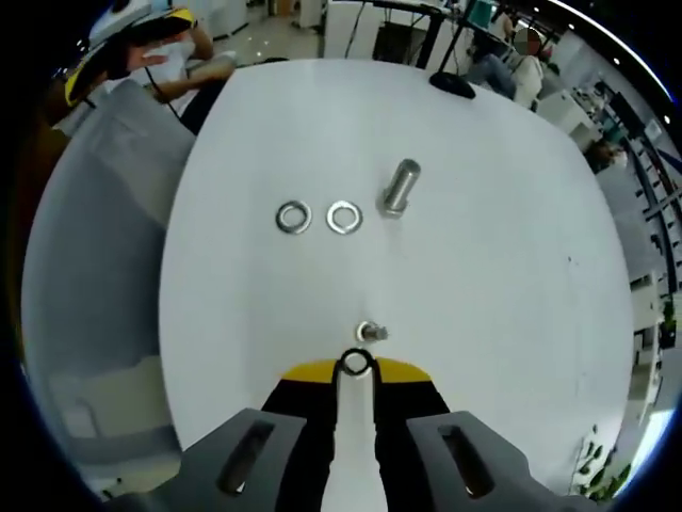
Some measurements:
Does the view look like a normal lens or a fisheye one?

Fisheye, with curved edges

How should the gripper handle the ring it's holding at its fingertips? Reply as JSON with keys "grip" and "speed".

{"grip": "light but steady, so the ring doesn't slip or pop out", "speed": "slow"}

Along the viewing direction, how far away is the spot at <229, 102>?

Approximately 27.1 centimeters

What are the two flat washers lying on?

They're lying on the white table.

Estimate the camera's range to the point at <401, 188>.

Approximately 18.7 centimeters

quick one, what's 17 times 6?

102

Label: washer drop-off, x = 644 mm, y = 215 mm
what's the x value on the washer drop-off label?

The x value is 644 mm.

